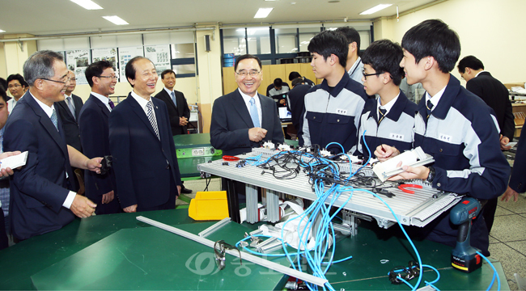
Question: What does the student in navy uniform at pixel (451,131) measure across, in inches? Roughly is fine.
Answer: I'd put it at 19in.

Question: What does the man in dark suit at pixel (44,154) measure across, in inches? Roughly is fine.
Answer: I'd put it at 18in.

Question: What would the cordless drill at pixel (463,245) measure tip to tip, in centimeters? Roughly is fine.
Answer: Probably 26cm.

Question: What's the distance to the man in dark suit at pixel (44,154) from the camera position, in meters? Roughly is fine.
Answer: It's 1.78m away.

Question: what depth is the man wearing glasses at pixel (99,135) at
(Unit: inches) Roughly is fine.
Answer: 101in from the camera.

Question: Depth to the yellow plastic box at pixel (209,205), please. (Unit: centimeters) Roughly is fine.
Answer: Approximately 175cm.

